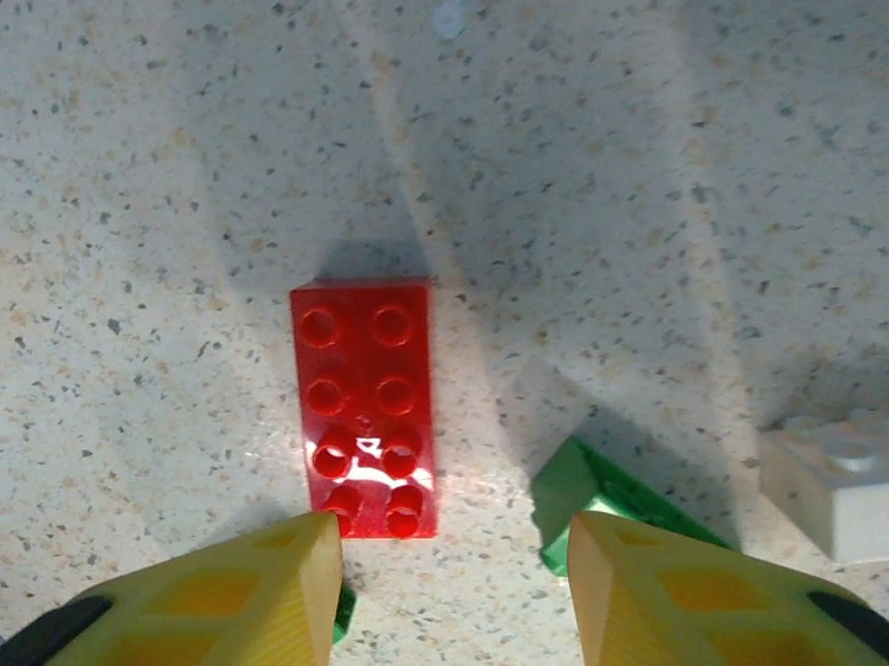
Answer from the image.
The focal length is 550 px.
### Sideways adjustment for the cream brick at <831, 486> in inches?
Right: 3 inches.

### Left or right: which way must the jaws travel to line up with the red brick at <364, 411>?
Left.

### After a 2 inches push forward along its pointing axis, is the end effector still shy of the cream brick at <831, 486>? Answer yes or no.
No.

### 0.8 inches forward along the gripper axis — would that still leave it short of the red brick at <364, 411>? Answer yes or no.
Yes.

